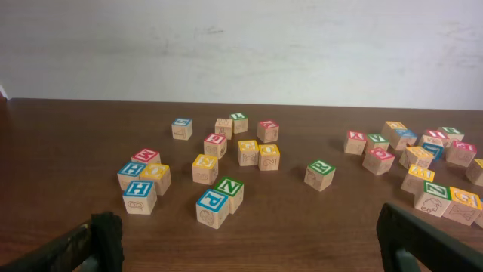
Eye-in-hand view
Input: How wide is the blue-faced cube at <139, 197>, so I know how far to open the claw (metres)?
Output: I'd put it at 0.039 m.
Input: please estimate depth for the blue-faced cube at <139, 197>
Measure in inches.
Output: 11.5 in from the camera.
